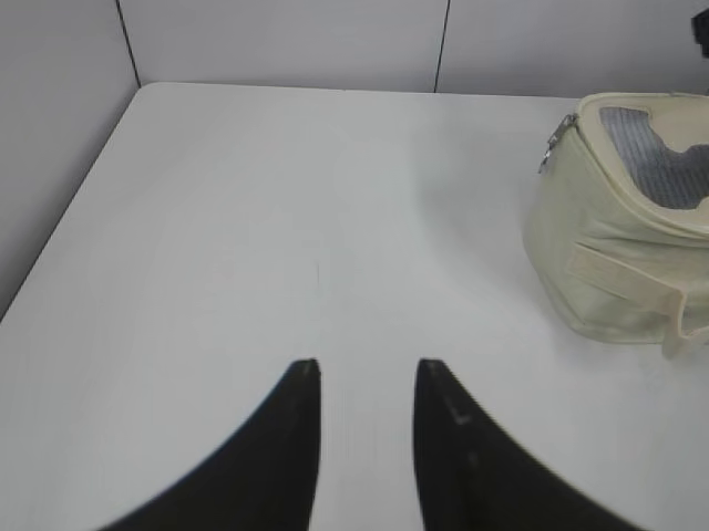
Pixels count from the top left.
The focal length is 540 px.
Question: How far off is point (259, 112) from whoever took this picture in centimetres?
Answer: Point (259, 112) lies at roughly 67.9cm from the camera.

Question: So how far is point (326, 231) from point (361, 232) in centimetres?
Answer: Point (361, 232) lies at a distance from point (326, 231) of about 3.4cm.

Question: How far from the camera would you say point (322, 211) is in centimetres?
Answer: The distance between the camera and point (322, 211) comes out to 54.8cm.

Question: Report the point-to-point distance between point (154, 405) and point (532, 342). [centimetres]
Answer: The distance separating point (154, 405) and point (532, 342) is roughly 29.3cm.

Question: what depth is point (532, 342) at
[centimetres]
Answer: The photo places point (532, 342) at a depth of 44.2cm.

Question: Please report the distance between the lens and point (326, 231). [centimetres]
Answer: Point (326, 231) appears at a camera distance of 52.7cm.

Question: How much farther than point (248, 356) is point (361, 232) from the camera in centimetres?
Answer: The range offset of point (361, 232) beyond point (248, 356) is 10.4cm.

